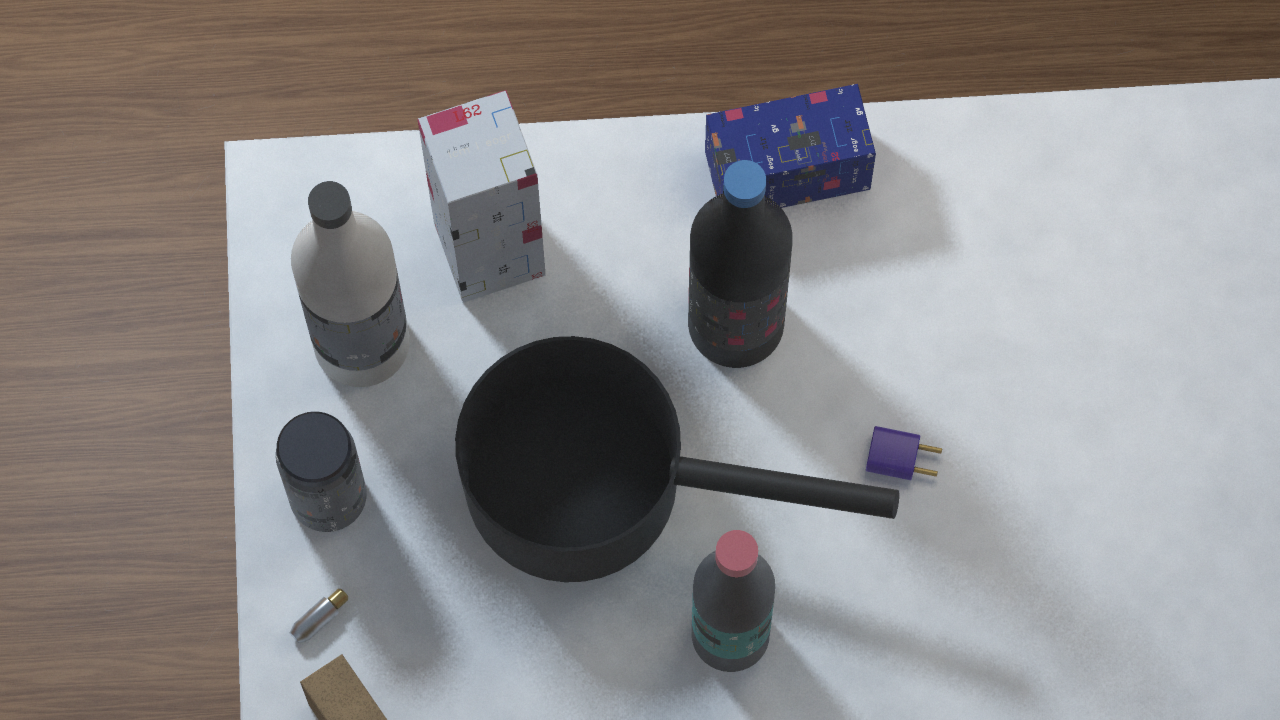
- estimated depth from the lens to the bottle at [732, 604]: 2.61 metres.
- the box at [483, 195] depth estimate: 2.67 metres.
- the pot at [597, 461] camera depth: 2.82 metres.
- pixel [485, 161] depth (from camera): 2.67 metres.
